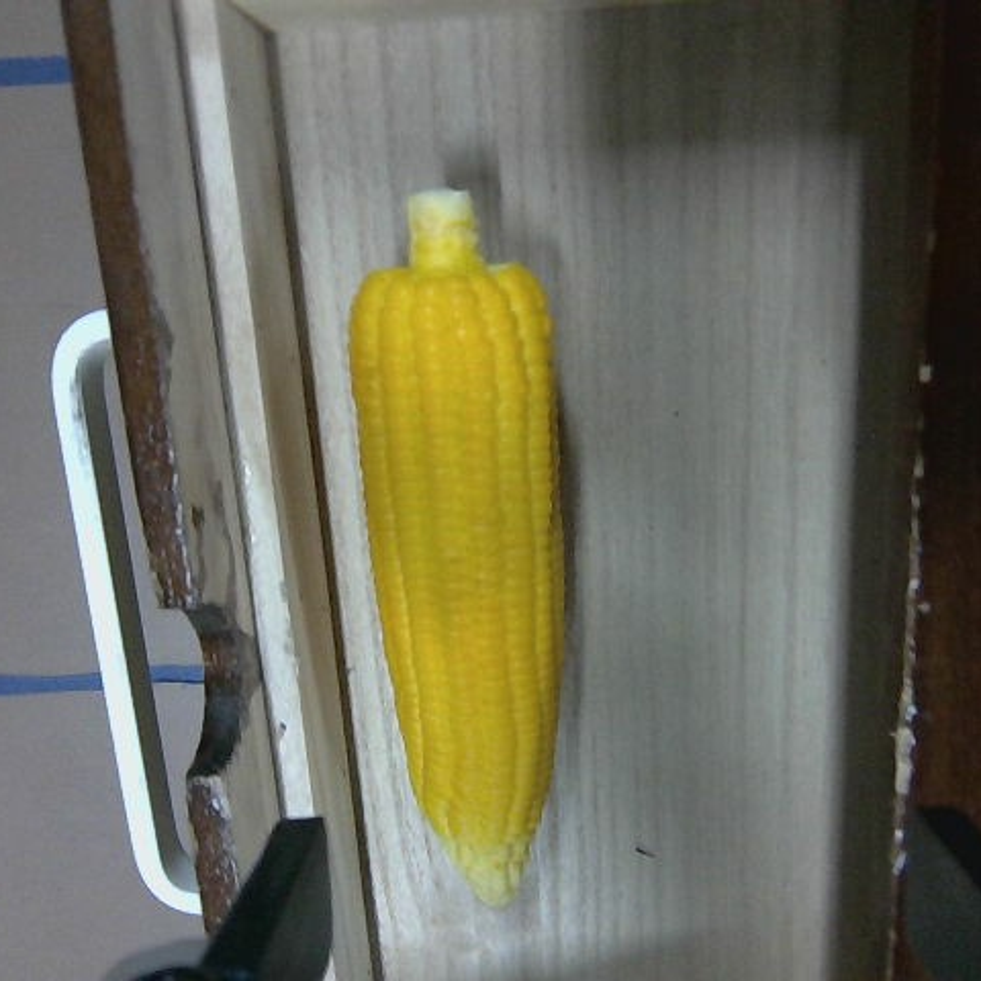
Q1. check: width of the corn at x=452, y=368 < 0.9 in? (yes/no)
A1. No

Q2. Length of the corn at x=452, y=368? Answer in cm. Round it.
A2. That's around 19 cm.

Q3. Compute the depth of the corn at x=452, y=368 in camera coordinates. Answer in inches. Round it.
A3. The camera is 8 in from the corn at x=452, y=368.

